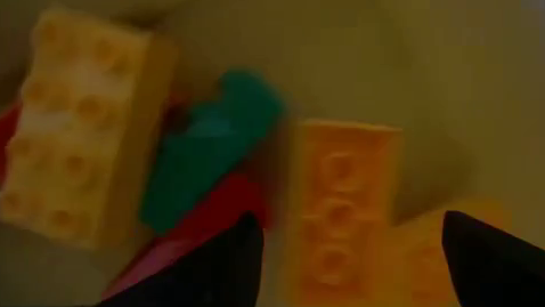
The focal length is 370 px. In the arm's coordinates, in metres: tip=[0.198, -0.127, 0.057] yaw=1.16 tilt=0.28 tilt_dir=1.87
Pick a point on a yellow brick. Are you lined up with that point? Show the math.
Yellow brick: pixel (75, 126)
Going straight down, the gripper lands at: (341, 210)
Gap right in the image ~ -0.078 m
Gap up in the image ~ 0.031 m
Image right, in the arm's axes = (cos(yaw), sin(yaw)) = (cos(1.16), sin(1.16)) = (0.399, 0.917)
Image up, in the arm's axes = (-sin(yaw), cos(yaw)) = (-0.917, 0.399)
Move = gap right * image right + gap up * image up = -0.078 * (0.399, 0.917) + 0.031 * (-0.917, 0.399) = (-0.060, -0.059) m
Target = tip + move = (0.198, -0.127) + (-0.060, -0.059) = (0.138, -0.186) m
Distance to move = sqrt((-0.060)**2 + (-0.059)**2) = 0.084 m
Lined up (within 0.02 m)? 0.084 >= 0.02, so no
